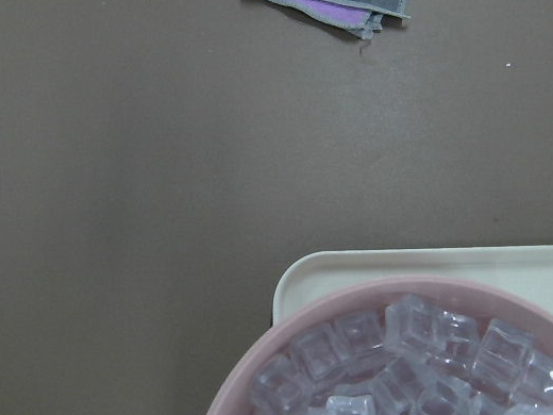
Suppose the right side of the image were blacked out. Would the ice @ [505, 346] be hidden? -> yes
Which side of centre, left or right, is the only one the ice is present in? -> right
